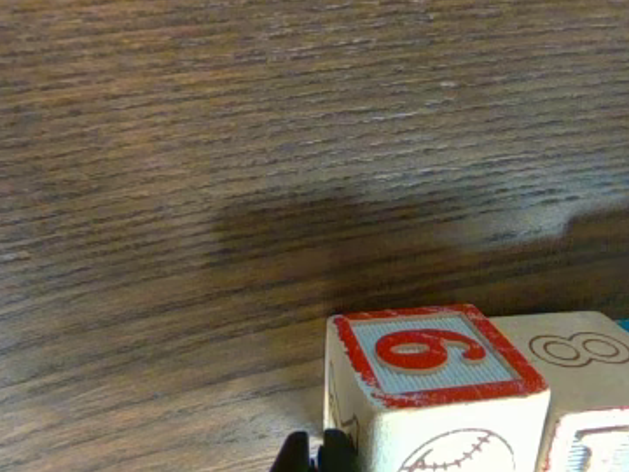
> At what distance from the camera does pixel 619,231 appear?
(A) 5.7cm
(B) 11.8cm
(B)
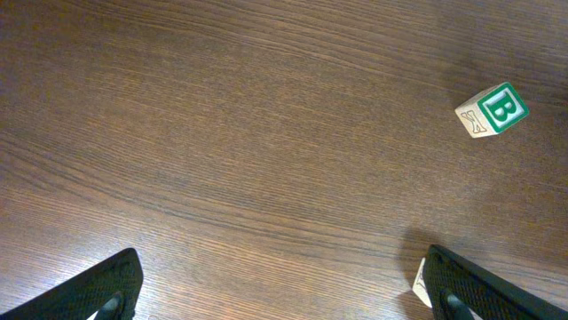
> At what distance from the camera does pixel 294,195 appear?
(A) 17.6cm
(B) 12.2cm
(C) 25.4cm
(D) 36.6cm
(C)
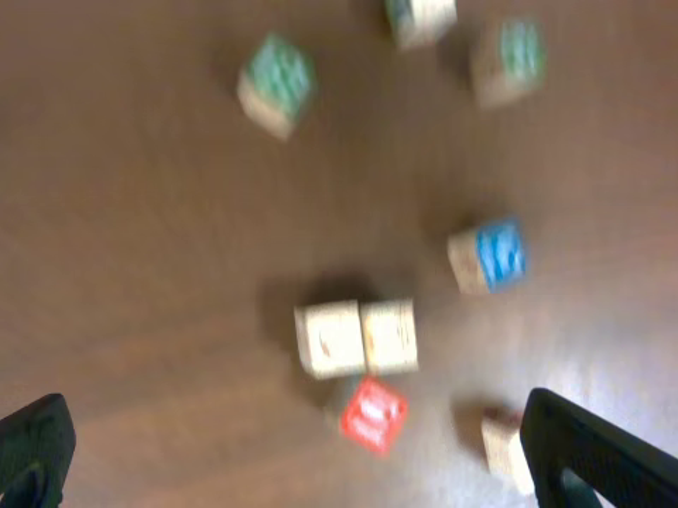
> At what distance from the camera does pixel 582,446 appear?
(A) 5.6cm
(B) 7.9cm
(B)
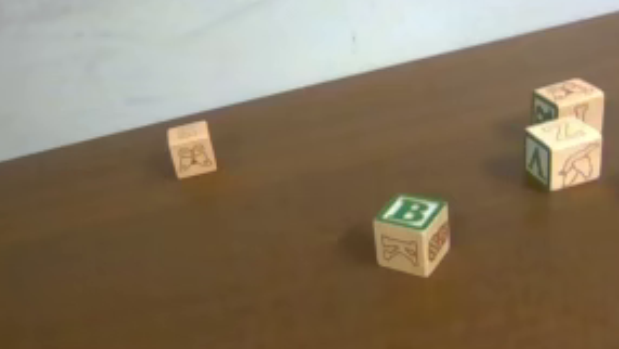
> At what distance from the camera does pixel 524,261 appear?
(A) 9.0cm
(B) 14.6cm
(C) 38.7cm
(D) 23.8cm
(C)
